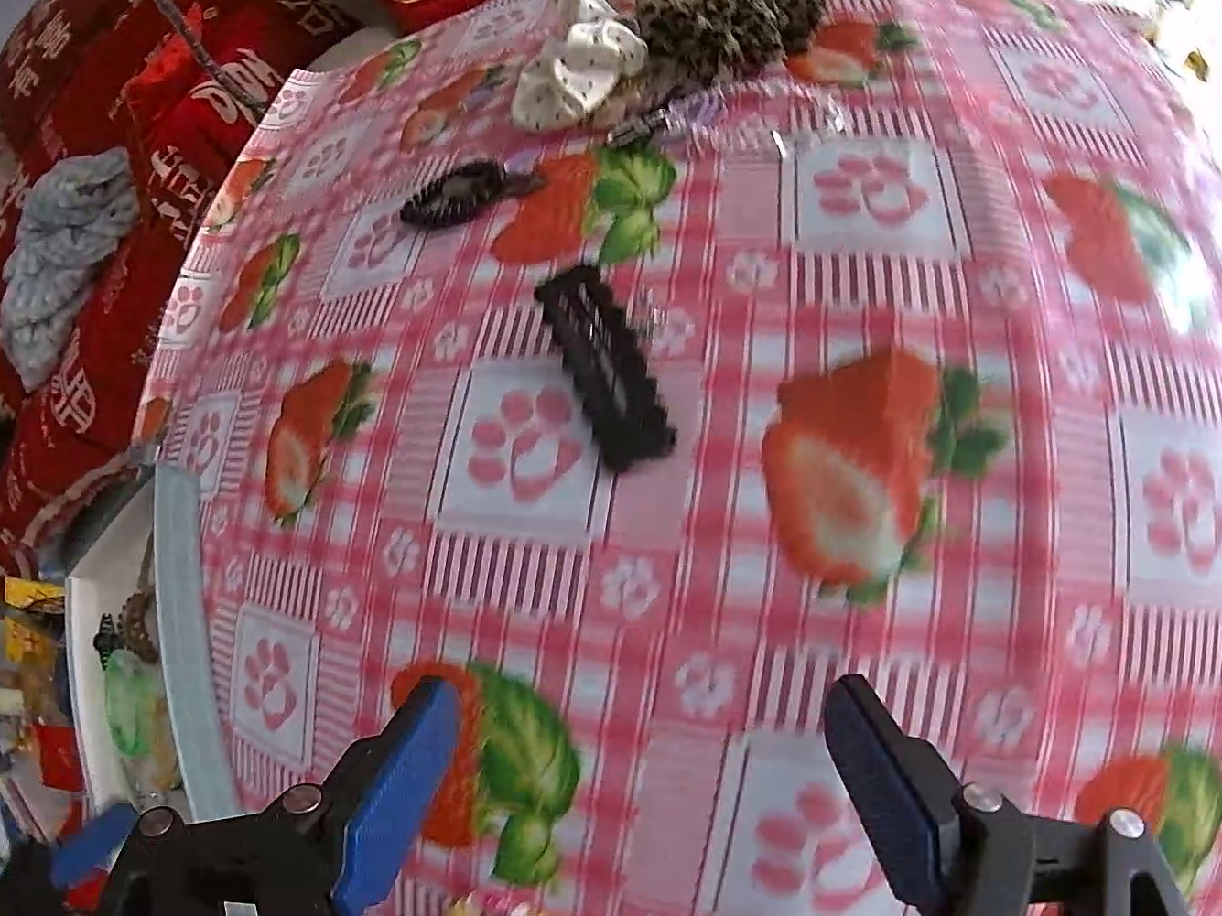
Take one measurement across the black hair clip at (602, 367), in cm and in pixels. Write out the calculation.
True size ≈ 2.6 cm
Opposite edges: (573, 380), (641, 352)
Size in pixels = sqrt((641 - 573)^2 + (380 - 352)^2) = 74 px
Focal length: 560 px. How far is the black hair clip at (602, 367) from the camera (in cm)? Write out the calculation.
Distance from the camera = focal length * true size / size in pixels = 560 * 2.6 / 74 = 19.7 cm
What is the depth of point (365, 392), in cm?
23.8
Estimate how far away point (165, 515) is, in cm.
24.1
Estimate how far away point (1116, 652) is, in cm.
13.2
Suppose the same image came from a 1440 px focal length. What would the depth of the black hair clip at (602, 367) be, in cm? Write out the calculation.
Distance from the camera = focal length * true size / size in pixels = 1440 * 2.6 / 74 = 50.6 cm
